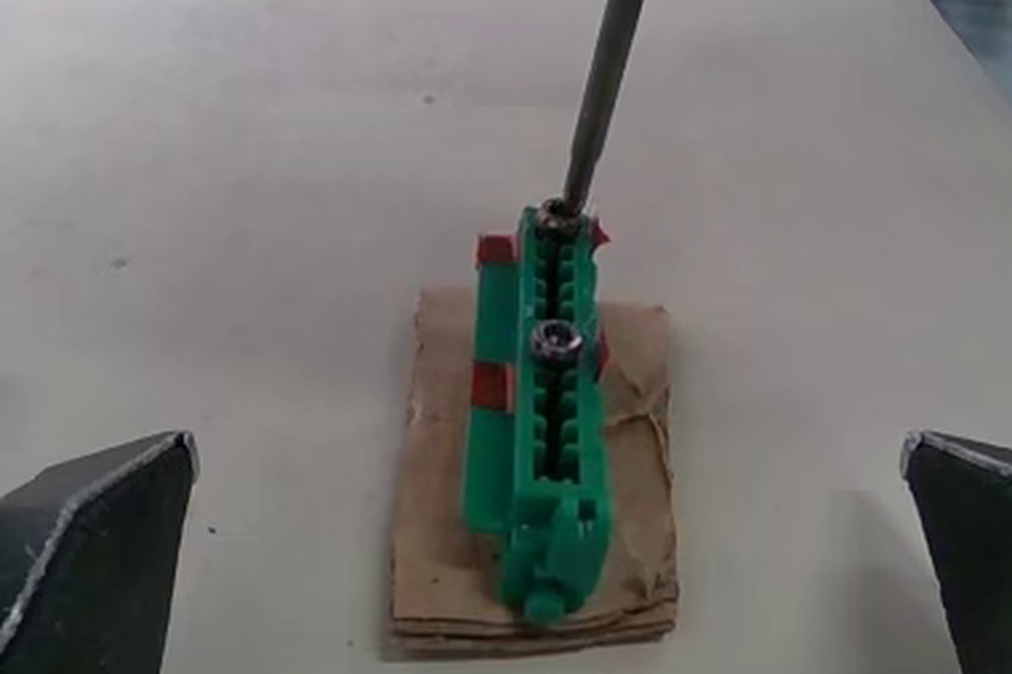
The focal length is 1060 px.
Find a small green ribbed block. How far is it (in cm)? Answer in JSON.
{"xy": [539, 496], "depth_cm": 9.3}
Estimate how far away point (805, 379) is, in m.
0.125
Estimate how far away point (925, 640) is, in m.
0.100
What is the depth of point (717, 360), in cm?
12.7
